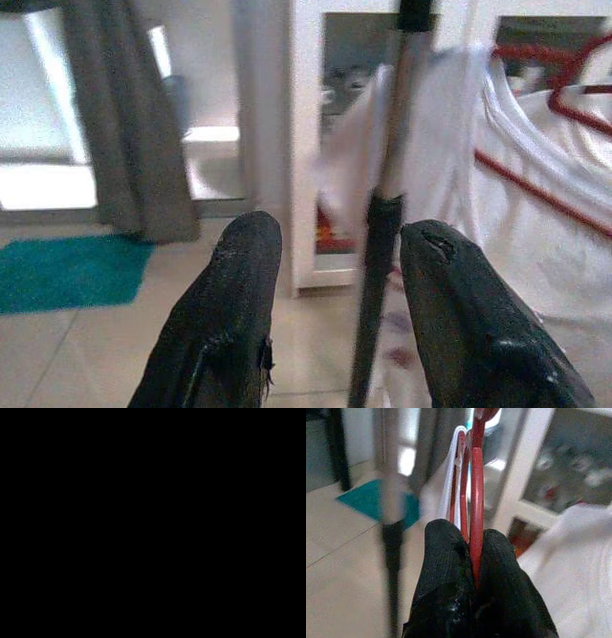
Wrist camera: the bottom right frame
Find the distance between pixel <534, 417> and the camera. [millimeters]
The depth of pixel <534, 417> is 687 mm.

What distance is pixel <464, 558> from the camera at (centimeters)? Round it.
The depth of pixel <464, 558> is 7 cm.

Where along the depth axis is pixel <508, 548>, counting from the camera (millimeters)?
In this image, the depth of pixel <508, 548> is roughly 76 mm.

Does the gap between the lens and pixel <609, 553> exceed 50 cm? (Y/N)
N

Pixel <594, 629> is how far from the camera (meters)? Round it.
In camera coordinates, pixel <594, 629> has a depth of 0.24 m.

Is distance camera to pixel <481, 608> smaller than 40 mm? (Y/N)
N

